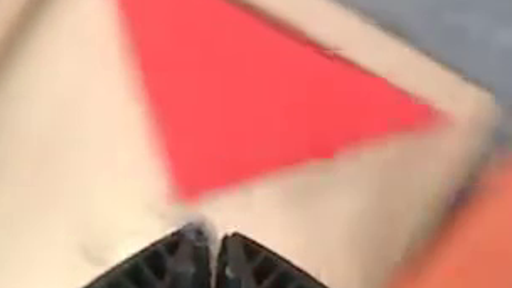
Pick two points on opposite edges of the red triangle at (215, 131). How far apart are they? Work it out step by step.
Physical size ≈ 4.7 cm
Edge pixels: (182, 195), (272, 24)
Size in pixels = sqrt((272 - 182)^2 + (195 - 24)^2) = 193 px
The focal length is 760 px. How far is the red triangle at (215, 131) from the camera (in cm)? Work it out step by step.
Distance = focal length * physical size / size in pixels = 760 * 4.7 / 193 = 18.5 cm
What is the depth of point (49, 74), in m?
0.190
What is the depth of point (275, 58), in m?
0.187
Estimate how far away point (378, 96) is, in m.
0.188
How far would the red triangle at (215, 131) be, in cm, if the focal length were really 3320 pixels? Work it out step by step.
Distance = focal length * physical size / size in pixels = 3320 * 4.7 / 193 = 80.8 cm
